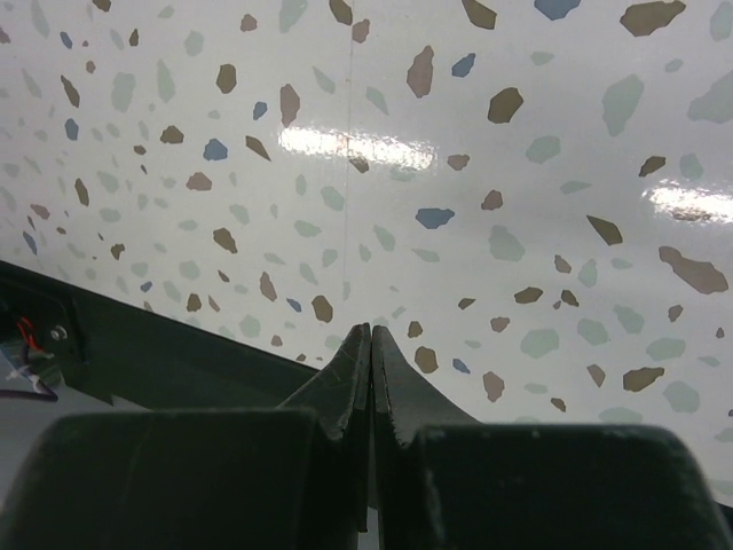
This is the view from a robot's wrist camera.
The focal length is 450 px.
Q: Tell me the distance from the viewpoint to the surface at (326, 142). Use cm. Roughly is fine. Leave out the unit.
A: 23
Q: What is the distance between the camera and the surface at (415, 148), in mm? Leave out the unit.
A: 214
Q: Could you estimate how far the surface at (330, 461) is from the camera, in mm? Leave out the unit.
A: 44
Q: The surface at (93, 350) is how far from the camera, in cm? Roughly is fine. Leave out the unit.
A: 41
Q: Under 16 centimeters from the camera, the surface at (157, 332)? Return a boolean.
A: False
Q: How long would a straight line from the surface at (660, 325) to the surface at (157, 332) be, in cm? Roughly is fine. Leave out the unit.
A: 34
